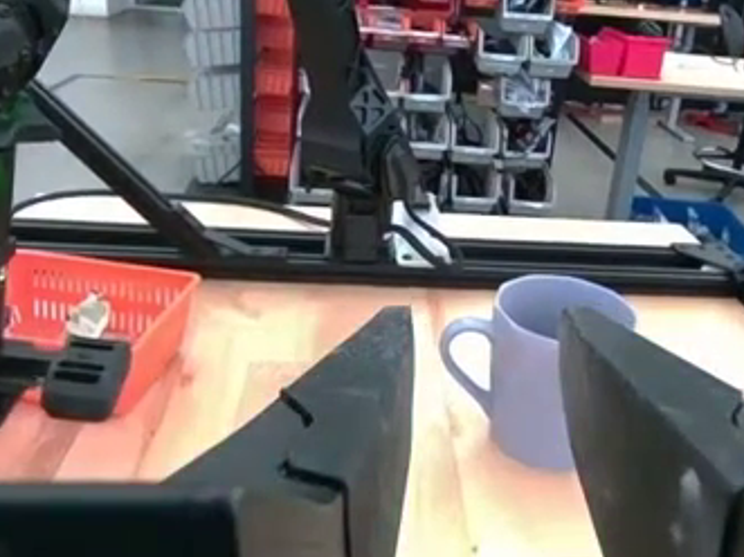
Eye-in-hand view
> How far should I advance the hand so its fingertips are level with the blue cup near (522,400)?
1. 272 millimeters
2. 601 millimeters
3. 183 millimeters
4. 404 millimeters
1
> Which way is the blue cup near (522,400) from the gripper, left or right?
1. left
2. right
2
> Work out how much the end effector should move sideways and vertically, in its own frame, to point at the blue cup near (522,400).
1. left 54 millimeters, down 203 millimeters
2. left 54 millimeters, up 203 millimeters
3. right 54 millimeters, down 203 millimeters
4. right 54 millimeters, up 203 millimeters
3
